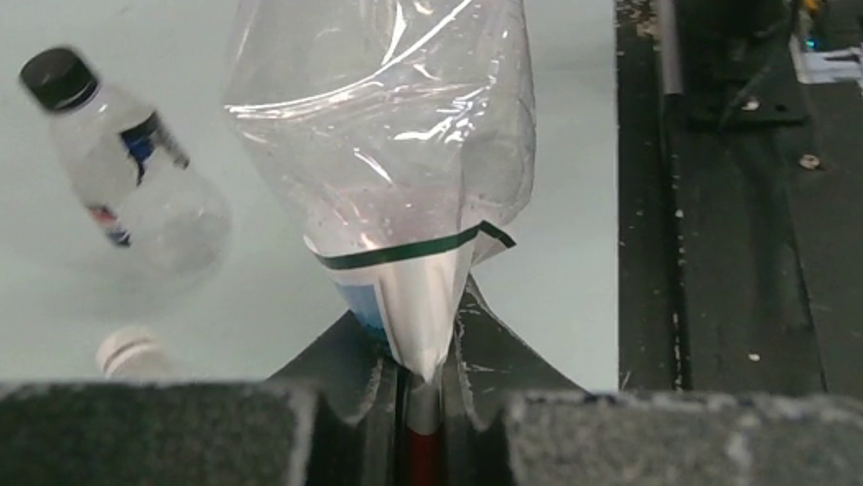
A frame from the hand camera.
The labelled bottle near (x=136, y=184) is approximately 58 mm in width.
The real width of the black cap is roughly 27 mm.
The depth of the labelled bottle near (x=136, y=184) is 336 mm.
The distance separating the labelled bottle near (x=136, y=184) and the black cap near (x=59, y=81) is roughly 64 mm.
